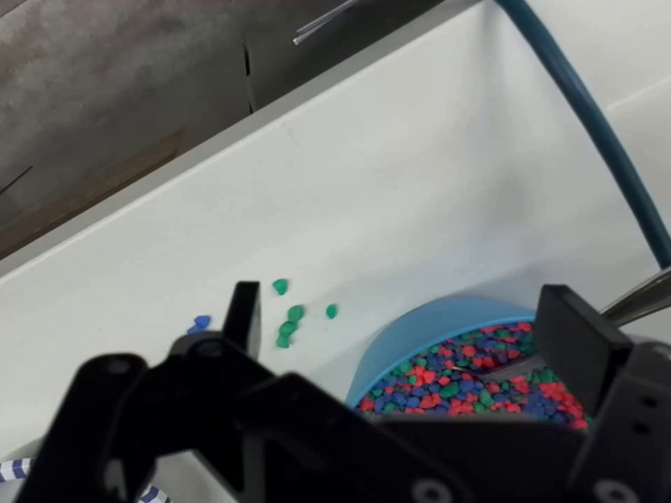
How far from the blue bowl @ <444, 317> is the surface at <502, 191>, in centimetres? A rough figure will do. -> My estimate is 7 cm.
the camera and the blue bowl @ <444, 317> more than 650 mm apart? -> no
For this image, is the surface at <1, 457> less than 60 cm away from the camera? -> yes
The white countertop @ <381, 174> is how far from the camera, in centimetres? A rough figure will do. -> Maybe 26 cm.
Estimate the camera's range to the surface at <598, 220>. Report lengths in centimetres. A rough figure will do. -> About 30 cm.
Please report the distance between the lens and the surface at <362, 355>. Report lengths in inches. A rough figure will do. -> About 12 in from the camera.
